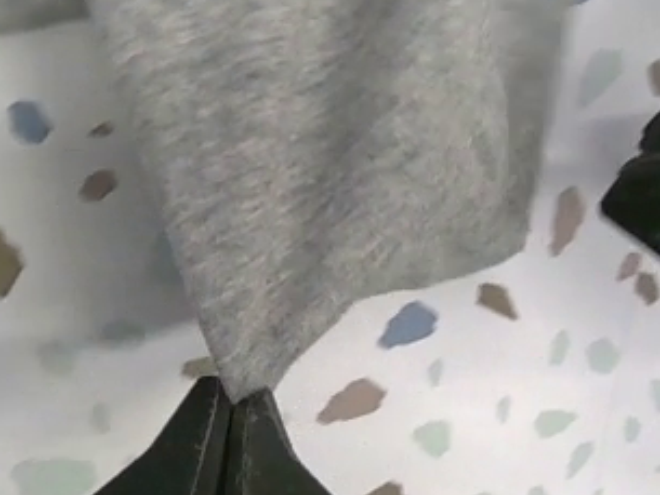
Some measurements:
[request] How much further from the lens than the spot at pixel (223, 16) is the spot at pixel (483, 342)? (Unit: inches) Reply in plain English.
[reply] Relative to the spot at pixel (223, 16), the spot at pixel (483, 342) is further back by 3.6 in.
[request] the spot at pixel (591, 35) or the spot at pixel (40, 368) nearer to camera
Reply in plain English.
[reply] Between the spot at pixel (591, 35) and the spot at pixel (40, 368), the one closer to the camera is the spot at pixel (40, 368).
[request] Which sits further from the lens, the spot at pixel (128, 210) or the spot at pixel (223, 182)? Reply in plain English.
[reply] Of the spot at pixel (223, 182) and the spot at pixel (128, 210), the camera is farther from the spot at pixel (128, 210).
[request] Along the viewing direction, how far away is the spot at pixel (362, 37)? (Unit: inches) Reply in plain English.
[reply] The spot at pixel (362, 37) lies at roughly 6.9 in from the camera.
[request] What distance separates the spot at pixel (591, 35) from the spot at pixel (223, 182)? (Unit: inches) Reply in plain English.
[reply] The real-world distance between the spot at pixel (591, 35) and the spot at pixel (223, 182) is approximately 5.3 in.
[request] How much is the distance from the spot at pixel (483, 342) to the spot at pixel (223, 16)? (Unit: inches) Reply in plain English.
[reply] Between the spot at pixel (483, 342) and the spot at pixel (223, 16), the distance is 5.3 in.
